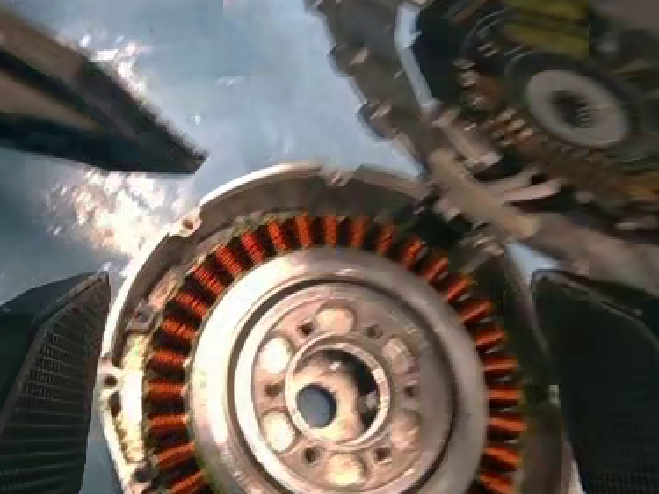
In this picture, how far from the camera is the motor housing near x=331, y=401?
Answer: around 14.7 cm
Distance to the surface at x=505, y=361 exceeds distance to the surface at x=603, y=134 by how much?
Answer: around 3.9 cm
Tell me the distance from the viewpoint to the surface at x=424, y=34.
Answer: around 11.2 cm
